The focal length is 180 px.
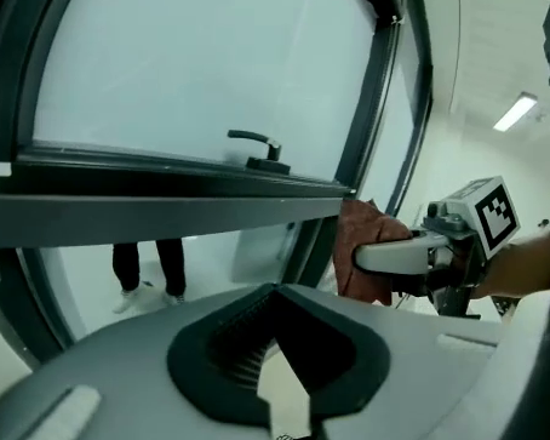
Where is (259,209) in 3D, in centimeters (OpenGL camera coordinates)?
(-3.0, 2.2, -36.4)

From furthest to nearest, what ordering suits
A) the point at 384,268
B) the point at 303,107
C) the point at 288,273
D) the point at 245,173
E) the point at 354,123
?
the point at 288,273 → the point at 354,123 → the point at 303,107 → the point at 245,173 → the point at 384,268

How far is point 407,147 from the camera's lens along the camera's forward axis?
164.3cm

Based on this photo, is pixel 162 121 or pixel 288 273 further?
pixel 288 273

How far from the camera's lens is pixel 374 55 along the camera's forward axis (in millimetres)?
489

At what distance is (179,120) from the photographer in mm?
243

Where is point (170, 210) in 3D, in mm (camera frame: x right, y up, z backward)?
(-147, 11, -237)

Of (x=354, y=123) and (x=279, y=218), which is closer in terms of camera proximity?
(x=279, y=218)

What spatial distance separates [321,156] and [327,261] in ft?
1.56

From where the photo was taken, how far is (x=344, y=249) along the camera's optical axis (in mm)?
187

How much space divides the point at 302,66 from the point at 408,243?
0.43m

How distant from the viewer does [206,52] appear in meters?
0.21

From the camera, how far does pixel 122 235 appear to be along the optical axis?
20.3 cm

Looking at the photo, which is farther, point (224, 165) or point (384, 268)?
point (224, 165)

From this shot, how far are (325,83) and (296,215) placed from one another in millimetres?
381

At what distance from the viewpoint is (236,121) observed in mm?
310

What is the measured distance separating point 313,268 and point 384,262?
2.429 ft

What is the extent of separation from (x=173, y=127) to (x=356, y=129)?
2.052 feet

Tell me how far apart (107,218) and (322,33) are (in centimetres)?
60.6

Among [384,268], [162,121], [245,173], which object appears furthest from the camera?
[245,173]

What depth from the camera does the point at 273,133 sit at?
0.38 metres

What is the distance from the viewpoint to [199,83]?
0.758 feet

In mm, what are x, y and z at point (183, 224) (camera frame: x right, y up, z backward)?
(-138, -9, -262)
